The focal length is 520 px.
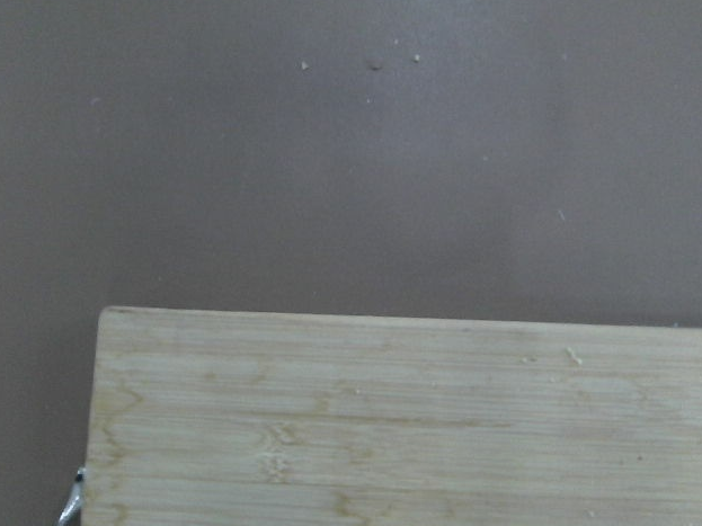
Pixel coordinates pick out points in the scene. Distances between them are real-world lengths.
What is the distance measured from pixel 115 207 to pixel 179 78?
0.065 m

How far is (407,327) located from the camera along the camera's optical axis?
0.202 m

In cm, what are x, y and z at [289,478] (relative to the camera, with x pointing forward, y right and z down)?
(19.4, -2.3, 8.0)

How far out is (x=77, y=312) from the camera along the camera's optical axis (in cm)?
22.2

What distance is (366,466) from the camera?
0.194 meters

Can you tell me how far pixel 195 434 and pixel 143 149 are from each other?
0.124 meters

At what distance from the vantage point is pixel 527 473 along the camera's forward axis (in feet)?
0.638

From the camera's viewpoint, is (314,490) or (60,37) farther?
(60,37)

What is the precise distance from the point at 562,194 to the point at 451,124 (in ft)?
0.188

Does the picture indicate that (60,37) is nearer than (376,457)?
No

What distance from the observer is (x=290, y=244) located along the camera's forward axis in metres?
0.224

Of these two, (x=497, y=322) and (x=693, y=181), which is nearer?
(x=497, y=322)

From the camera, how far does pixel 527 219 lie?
225 mm

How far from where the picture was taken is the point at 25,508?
21.1 cm

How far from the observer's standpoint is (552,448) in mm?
195

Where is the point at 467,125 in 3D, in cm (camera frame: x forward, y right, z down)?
(23.0, 5.1, -6.1)

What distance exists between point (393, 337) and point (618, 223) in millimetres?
111

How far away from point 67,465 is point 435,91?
8.78 inches

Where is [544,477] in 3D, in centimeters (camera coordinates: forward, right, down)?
(19.4, 7.2, 8.0)

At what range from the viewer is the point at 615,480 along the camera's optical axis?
0.194 m

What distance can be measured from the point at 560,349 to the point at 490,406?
1.37 inches
